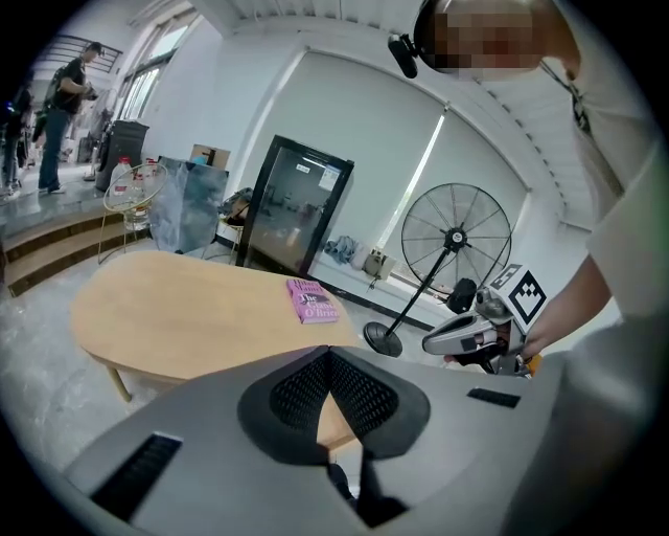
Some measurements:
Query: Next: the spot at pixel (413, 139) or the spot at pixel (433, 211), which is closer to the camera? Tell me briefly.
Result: the spot at pixel (433, 211)
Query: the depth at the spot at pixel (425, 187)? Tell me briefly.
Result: I'd say 4.7 ft.
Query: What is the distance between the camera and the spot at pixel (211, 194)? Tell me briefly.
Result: It's 4.0 ft away.
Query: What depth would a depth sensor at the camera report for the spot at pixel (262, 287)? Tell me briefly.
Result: It's about 2.0 ft away.
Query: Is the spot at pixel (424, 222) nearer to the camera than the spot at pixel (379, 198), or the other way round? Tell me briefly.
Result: The spot at pixel (424, 222) is nearer the lens.
